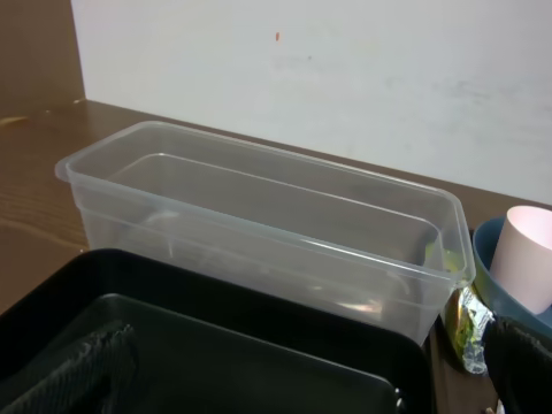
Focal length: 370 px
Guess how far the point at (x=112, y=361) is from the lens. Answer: 9.1 cm
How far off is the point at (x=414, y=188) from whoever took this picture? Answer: 31.5 cm
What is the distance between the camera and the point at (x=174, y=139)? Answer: 38.3 cm
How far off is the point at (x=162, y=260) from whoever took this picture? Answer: 31.2 cm
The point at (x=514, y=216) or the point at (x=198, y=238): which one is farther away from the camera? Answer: The point at (x=514, y=216)
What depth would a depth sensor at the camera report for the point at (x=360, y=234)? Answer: 35.6 cm
